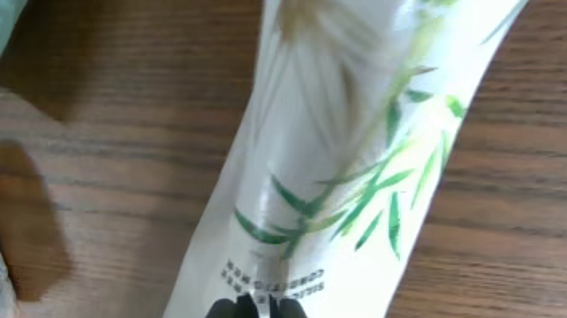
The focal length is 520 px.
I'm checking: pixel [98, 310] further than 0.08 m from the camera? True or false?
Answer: true
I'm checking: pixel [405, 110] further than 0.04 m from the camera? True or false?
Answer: true
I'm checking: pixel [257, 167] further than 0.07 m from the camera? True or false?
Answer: true
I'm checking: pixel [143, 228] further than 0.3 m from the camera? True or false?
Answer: false
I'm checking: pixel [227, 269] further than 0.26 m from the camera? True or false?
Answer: false
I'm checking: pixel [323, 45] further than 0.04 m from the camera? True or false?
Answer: true
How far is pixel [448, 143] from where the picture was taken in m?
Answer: 0.115
